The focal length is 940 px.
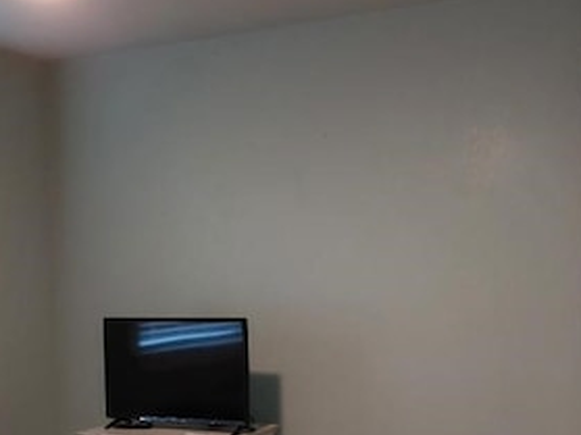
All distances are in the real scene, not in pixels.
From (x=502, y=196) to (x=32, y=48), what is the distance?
2339 mm

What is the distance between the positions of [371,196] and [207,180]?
2.73 ft

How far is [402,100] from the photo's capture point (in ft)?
12.7

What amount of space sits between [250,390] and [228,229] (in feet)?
2.39

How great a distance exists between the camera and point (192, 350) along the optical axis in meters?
3.91

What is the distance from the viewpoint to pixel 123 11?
3.88 m

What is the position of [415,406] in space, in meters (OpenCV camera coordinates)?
(0.51, 0.77, 3.75)

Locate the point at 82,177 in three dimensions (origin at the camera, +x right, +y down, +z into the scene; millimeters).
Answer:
(-1013, -184, 4692)

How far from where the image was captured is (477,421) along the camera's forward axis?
11.9 feet

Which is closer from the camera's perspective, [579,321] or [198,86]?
[579,321]

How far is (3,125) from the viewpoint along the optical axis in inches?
180

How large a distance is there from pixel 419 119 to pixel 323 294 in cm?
83

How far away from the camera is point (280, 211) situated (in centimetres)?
412

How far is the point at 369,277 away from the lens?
389 cm

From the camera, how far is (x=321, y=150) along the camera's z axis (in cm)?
403

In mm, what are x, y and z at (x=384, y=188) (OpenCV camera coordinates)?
(387, -116, 3873)

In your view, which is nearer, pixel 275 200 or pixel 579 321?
pixel 579 321

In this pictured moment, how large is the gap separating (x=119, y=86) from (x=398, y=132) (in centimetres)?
147

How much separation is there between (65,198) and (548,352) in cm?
251

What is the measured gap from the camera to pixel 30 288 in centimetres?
463
